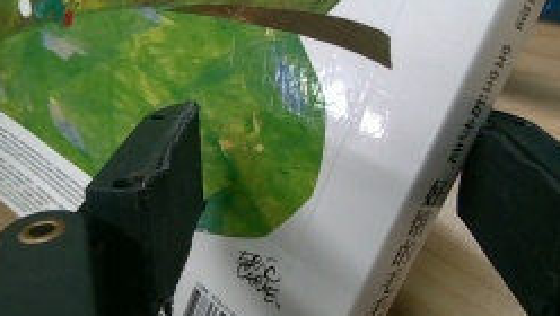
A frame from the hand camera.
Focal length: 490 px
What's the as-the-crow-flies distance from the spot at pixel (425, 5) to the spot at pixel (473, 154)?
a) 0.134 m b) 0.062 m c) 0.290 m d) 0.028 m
d
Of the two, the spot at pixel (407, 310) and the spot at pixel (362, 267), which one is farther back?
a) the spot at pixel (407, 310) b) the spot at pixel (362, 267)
a
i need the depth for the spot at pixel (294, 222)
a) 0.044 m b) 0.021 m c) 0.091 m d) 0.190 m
c
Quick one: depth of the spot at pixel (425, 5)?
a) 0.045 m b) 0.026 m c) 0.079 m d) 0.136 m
c
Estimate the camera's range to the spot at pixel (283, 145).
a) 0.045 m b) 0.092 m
b
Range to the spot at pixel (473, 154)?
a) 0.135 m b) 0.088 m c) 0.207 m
b
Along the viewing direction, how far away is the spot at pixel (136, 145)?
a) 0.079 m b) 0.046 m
a
